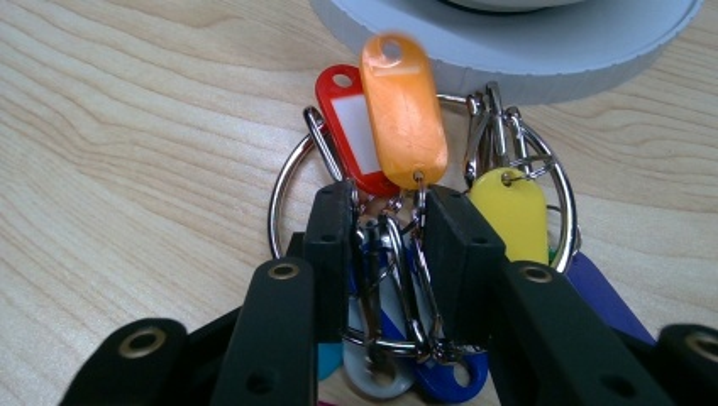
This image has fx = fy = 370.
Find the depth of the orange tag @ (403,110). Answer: Roughly 9.8 cm from the viewpoint.
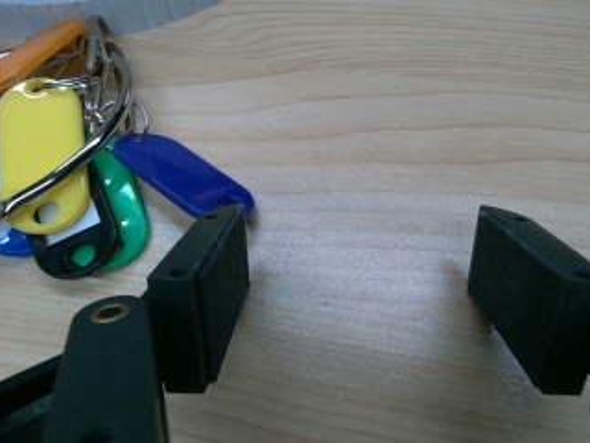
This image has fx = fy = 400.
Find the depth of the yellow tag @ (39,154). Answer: Roughly 11.3 cm from the viewpoint.
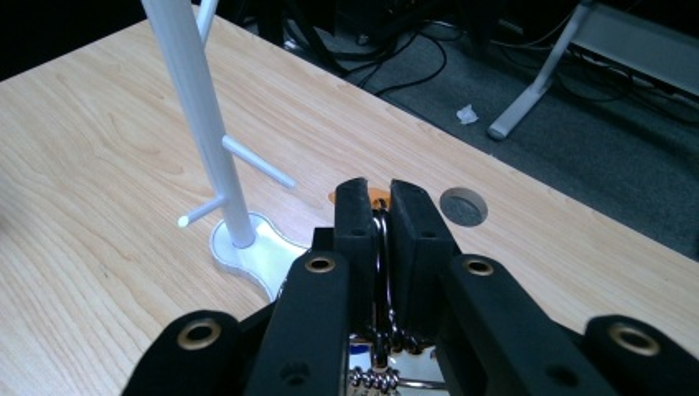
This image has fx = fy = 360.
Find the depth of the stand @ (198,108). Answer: Roughly 19.6 cm from the viewpoint.
